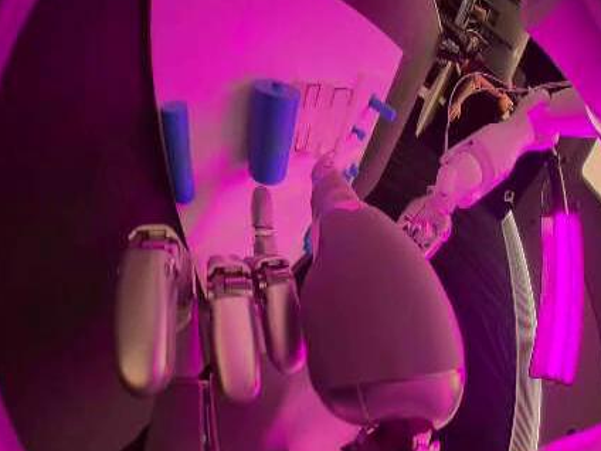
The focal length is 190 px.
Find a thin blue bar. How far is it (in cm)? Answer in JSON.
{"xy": [176, 151], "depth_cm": 8.5}
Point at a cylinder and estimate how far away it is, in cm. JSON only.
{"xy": [271, 131], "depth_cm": 11.8}
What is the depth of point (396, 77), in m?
0.31
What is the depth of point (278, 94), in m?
0.10
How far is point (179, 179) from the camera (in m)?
0.10
